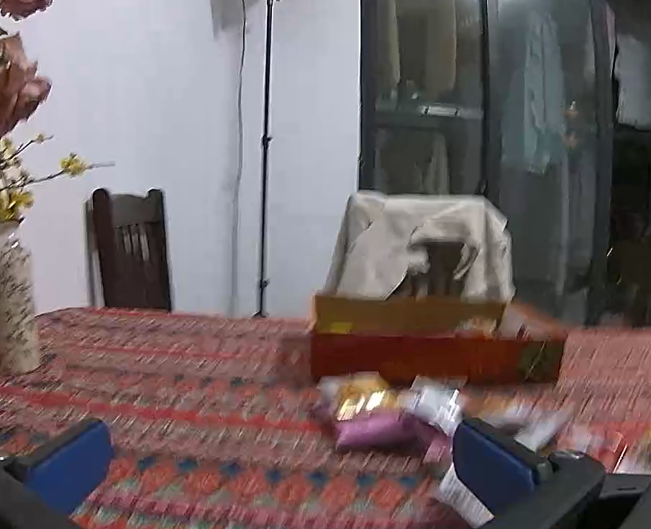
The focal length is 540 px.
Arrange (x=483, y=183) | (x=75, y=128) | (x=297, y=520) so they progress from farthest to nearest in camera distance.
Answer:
(x=483, y=183) → (x=75, y=128) → (x=297, y=520)

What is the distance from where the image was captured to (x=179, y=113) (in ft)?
5.088

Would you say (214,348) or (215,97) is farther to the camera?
(215,97)

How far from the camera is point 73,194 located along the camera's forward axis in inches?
38.01

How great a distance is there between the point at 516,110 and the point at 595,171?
481 millimetres

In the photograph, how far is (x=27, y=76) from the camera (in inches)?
13.43

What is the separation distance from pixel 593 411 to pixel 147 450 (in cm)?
48.5

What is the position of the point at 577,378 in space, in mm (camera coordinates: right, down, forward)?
(351, 152, 674)

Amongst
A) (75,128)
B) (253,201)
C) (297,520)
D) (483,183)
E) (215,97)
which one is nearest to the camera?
(297,520)

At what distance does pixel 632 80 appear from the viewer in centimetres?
228.0

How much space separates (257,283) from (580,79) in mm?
1775

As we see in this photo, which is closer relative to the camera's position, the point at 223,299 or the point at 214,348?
the point at 214,348

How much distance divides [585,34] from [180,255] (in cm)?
210.9

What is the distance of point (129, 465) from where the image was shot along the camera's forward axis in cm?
40.2

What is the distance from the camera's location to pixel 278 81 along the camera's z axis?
210.5 centimetres

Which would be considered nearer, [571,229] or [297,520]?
[297,520]

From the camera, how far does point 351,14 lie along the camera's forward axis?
2.102m

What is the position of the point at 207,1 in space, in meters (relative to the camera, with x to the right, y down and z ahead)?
(-0.412, -0.964, 1.766)

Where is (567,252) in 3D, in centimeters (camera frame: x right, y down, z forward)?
(114.8, -6.8, 237.4)

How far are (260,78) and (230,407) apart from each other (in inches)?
68.24

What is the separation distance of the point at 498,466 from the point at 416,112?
234.9 centimetres

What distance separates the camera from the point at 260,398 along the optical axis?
1.882 ft

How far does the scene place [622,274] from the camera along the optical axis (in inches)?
96.27
